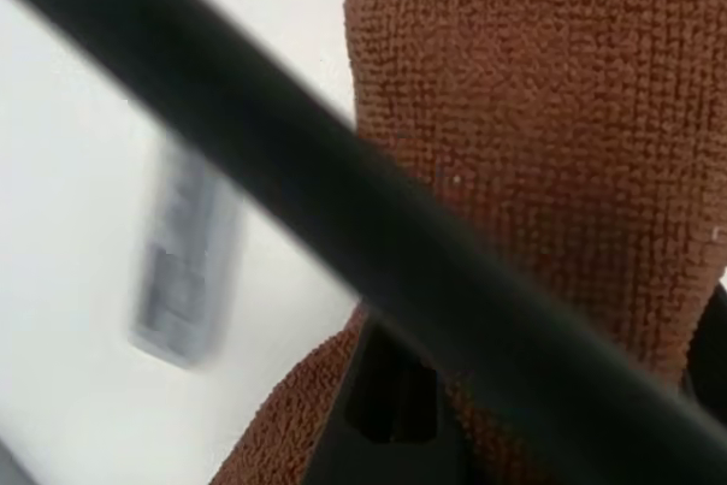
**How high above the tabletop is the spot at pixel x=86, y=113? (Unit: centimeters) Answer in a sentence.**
Its height is 0.0 cm.

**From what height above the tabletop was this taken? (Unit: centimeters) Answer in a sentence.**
It's 26.2 cm up.

